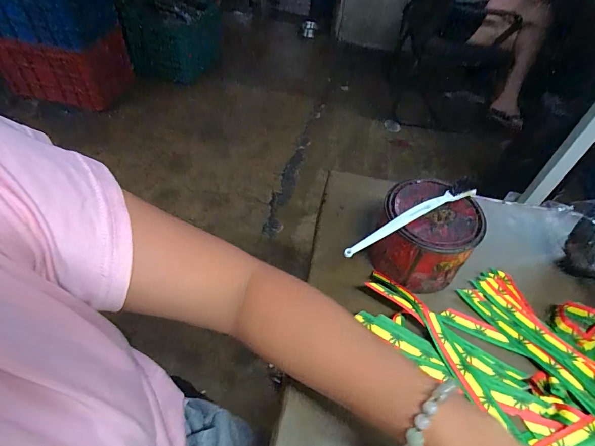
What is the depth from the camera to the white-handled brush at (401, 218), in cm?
36.9
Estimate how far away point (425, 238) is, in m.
0.363
